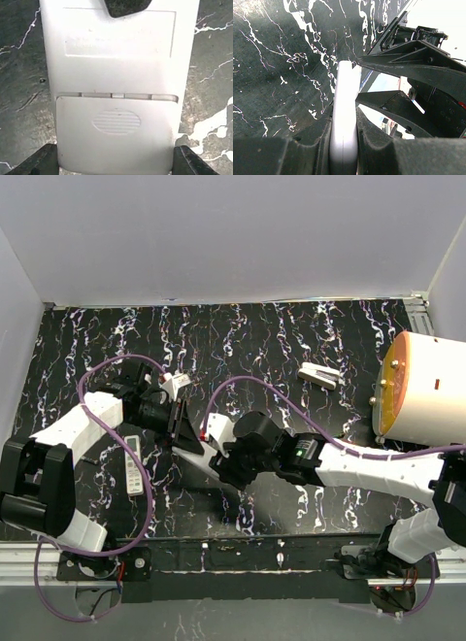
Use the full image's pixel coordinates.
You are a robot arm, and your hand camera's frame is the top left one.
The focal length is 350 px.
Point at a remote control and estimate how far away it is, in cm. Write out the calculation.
Location: (114, 68)
Edges: (45, 46), (192, 46)
Size in pixels = 192 - 45 = 147 px
Actual size: about 5.1 cm
Depth = focal length * actual size / size in pixels = 350 * 5.1 / 147 = 12.1 cm
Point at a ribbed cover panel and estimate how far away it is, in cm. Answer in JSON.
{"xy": [114, 132], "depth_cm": 13.8}
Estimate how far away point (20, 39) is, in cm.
23.2
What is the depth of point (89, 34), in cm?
11.7
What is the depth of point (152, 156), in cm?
14.4
